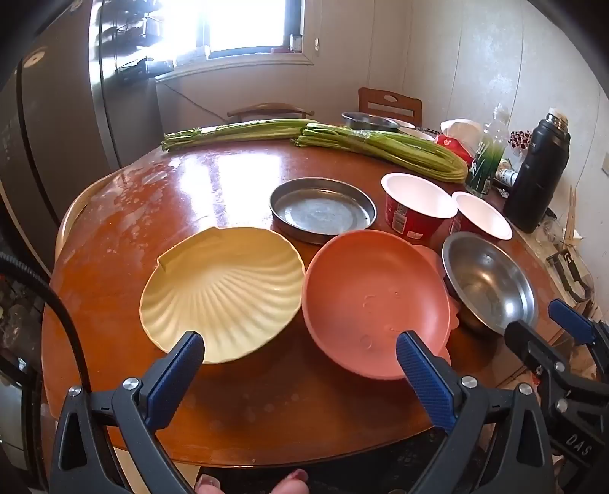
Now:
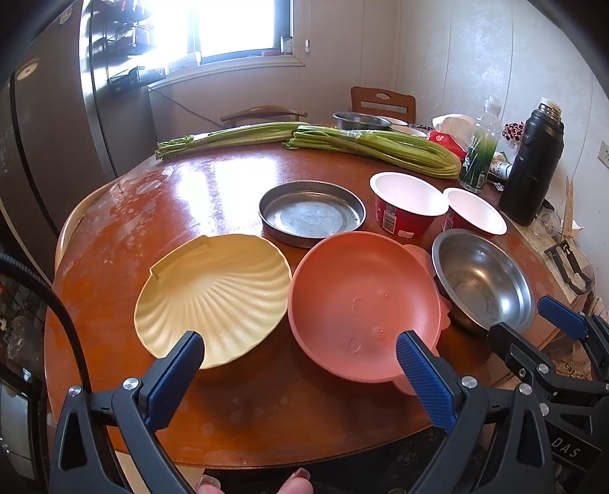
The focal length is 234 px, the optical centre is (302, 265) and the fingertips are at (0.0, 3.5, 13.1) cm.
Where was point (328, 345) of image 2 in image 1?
[342, 341]
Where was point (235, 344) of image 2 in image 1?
[246, 338]
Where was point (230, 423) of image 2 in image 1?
[241, 419]
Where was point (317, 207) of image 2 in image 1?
[327, 204]
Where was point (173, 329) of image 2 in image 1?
[180, 322]
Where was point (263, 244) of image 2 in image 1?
[275, 238]
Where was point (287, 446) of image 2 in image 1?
[297, 443]
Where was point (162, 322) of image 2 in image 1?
[168, 314]
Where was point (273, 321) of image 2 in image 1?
[286, 316]
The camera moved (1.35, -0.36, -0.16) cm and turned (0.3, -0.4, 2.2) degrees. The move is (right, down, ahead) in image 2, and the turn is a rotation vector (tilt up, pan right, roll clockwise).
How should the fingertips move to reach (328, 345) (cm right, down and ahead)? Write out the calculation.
Match in image 1: (342, 341)
Lens distortion: small
With the camera's turn undone = (342, 341) rotated by (-0.3, 0.4, -2.2) degrees = (347, 341)
Disparity in x = 347 - 328 = 19 px
Pixels from centre = 347 - 302 = 45 px
Depth = (focal length * move right - pixels from centre * move ahead) / disparity = (234 * 1.35 - 45 * (-0.16)) / 19 = (315.9 - (-7.2)) / 19 = 323.1 / 19 = 17.0 cm
Right of the camera ~ 2.0 cm
Down from the camera ~ 6.0 cm
From the fingertips = (right, down, depth) - fingertips = (2.0, 6.0, 17.0) - (0.0, 3.5, 13.1) = (2.0, 2.5, 3.9) cm
Is that point where the fingertips would close? no
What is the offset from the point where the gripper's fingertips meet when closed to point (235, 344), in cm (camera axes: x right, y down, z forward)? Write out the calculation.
Match in image 1: (246, 338)
Lens distortion: too large to triangulate
Depth ~ 17.6 cm
Right of the camera ~ -5.4 cm
Down from the camera ~ 6.3 cm
From the fingertips = (right, down, depth) - fingertips = (-5.4, 6.3, 17.6) - (0.0, 3.5, 13.1) = (-5.4, 2.8, 4.5) cm
Is that point where the fingertips would close? no
